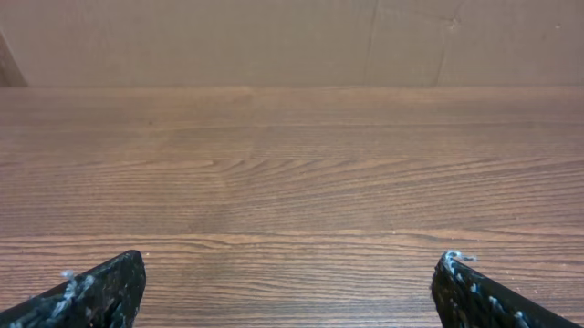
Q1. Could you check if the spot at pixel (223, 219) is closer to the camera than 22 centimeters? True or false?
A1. False.

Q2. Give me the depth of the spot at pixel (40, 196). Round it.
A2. About 33 centimeters.

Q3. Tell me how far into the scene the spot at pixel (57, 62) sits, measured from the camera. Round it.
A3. About 56 centimeters.

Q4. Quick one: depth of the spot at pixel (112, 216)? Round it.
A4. About 30 centimeters.

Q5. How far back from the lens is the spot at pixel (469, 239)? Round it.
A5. About 28 centimeters.

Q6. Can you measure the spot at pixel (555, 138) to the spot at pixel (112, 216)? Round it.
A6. About 59 centimeters.

